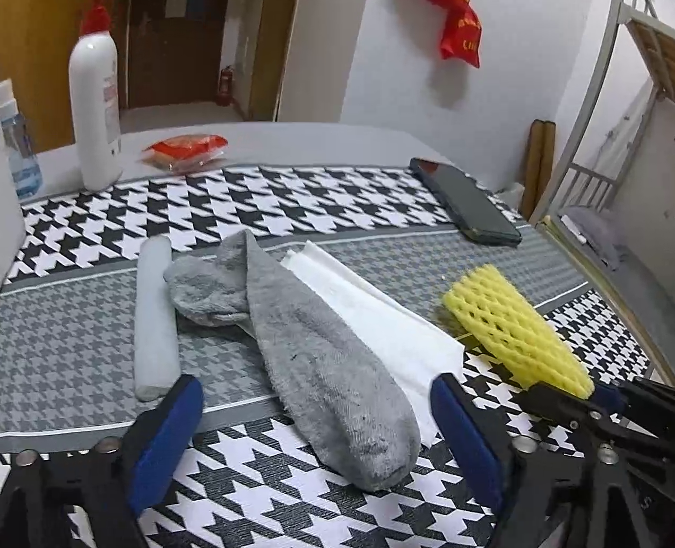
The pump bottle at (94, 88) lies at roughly 17.7 cm from the camera.
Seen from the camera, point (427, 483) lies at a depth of 12.3 cm.
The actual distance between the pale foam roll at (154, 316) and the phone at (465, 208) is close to 29.4 cm.
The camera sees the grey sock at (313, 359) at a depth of 14.1 cm.
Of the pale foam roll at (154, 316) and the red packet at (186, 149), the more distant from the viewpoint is the red packet.
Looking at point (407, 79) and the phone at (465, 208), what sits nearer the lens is the phone at (465, 208).
